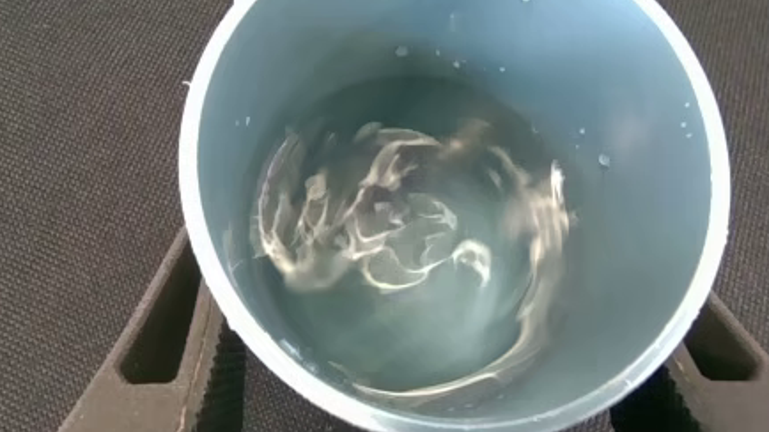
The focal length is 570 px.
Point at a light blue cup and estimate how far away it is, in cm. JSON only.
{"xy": [573, 36], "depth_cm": 9.8}
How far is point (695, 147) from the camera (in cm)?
8.3
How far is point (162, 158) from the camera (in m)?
0.166
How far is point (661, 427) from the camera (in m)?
0.087
